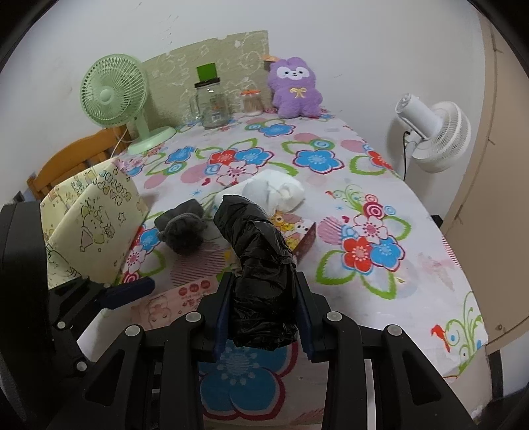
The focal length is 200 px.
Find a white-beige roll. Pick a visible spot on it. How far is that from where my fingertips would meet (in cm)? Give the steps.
Where the fingertips would meet: pixel (264, 282), depth ≈ 12.9 cm
White-beige roll: pixel (274, 193), depth ≈ 20.5 cm
Forward = object depth − fingertip depth = 20.5 − 12.9 = 7.6 cm
Right of the fingertips ≈ 1.1 cm
Down from the fingertips ≈ -7.0 cm
Distance = √(forward² + right² + down²) = √(7.6² + 1.1² + (-7.0)²) = 10.4 cm
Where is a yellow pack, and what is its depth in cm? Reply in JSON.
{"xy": [291, 232], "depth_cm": 17.4}
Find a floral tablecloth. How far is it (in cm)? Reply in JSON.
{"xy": [363, 205], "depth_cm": 22.0}
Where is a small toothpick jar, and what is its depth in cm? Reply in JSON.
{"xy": [253, 102], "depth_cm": 50.9}
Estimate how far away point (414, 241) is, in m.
0.17
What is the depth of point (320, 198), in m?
0.24
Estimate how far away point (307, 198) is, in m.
0.24
